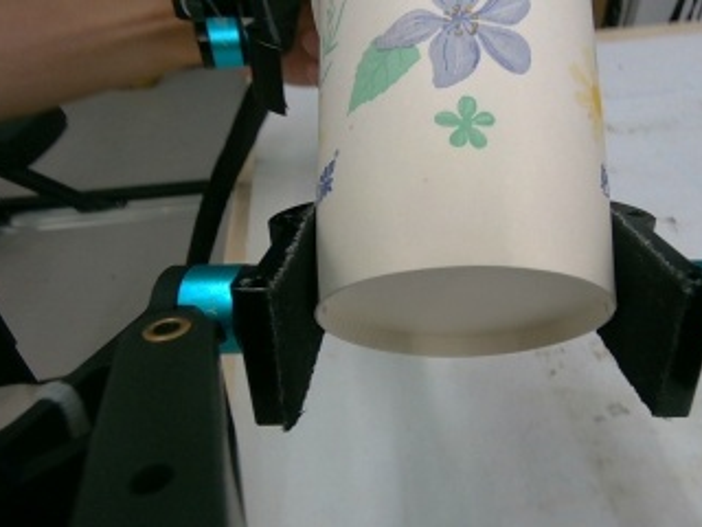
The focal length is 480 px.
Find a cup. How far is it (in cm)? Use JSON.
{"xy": [463, 165], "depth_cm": 7.6}
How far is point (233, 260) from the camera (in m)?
0.283
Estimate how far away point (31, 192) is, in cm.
142.2
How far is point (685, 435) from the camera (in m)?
0.192
